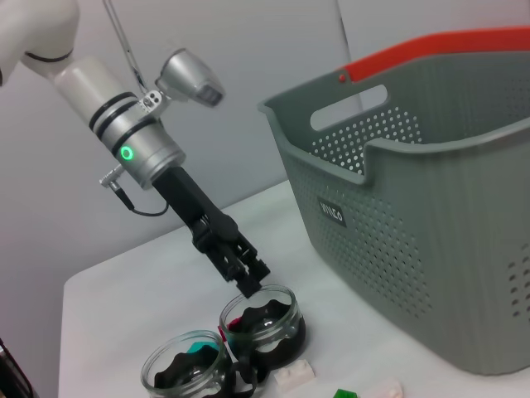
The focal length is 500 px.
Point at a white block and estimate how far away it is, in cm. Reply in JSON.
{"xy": [291, 376], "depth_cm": 43.8}
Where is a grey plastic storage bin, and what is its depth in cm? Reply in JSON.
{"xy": [422, 225], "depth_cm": 34.7}
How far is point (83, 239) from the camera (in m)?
0.856
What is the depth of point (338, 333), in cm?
49.0
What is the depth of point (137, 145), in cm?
49.6
